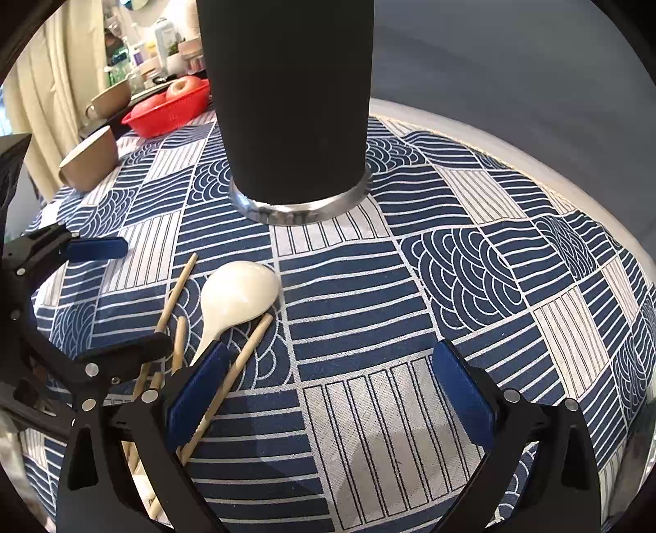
Query: I'd like the distance from the camera to the red basket @ 165,112. Tell me briefly.
Result: Roughly 10.6 inches from the viewpoint.
Query: please estimate depth for the spot at pixel 480,456
Tell me briefly.
Result: The camera is 3.1 inches from the spot at pixel 480,456.
Query: What's the distance from my viewpoint to the spot at pixel 454,156? Tell me briefly.
Result: It's 8.8 inches away.
Query: Is the spot at pixel 183,178 or is the spot at pixel 424,137 the farther one from the camera? Tell me briefly.
Result: The spot at pixel 424,137, it's more distant.
Query: camera to the spot at pixel 485,152 longer than camera to the spot at pixel 282,141? Yes or no?
Result: Yes
